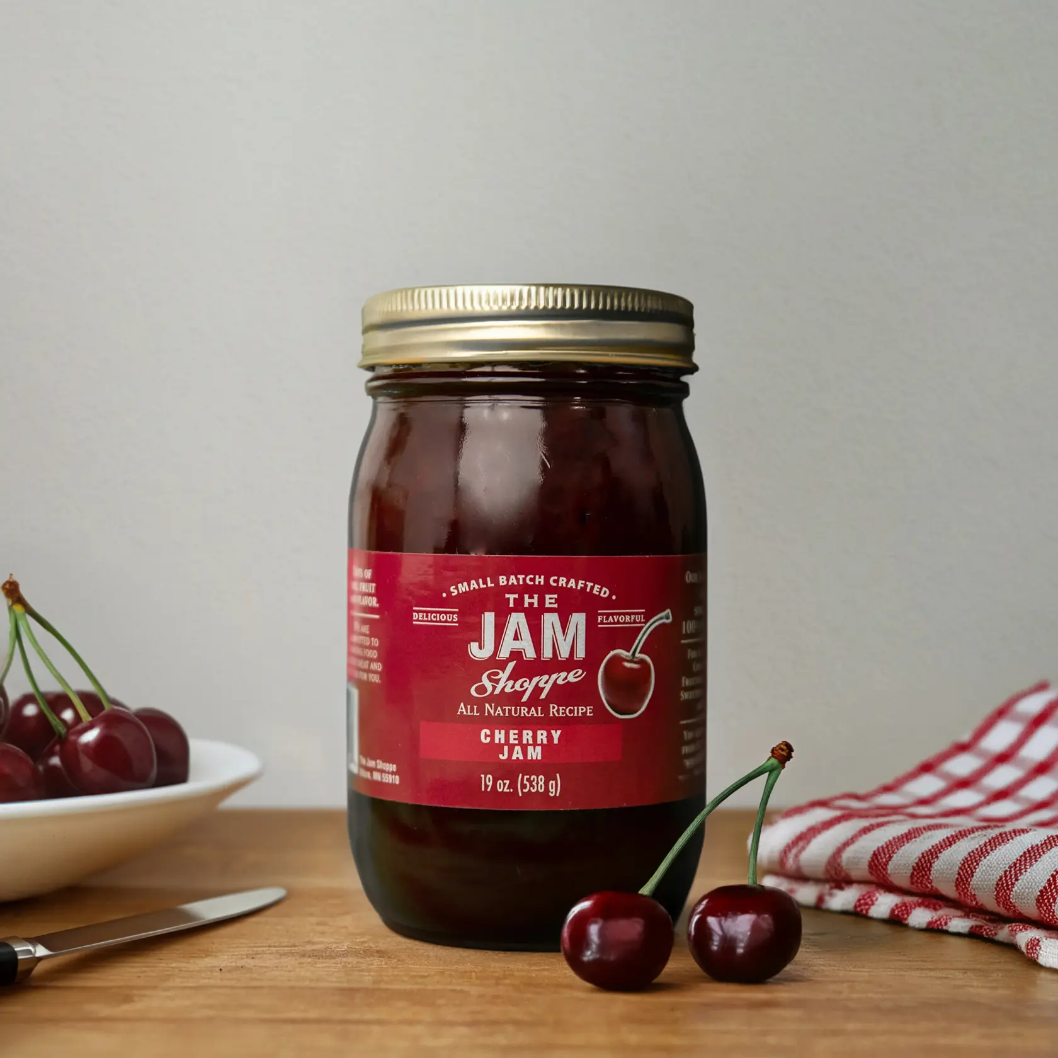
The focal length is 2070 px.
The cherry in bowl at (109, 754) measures 0.021 meters across.
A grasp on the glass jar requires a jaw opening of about 0.071 meters.
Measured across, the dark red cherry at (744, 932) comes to 0.022 meters.
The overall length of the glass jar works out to 0.134 meters.
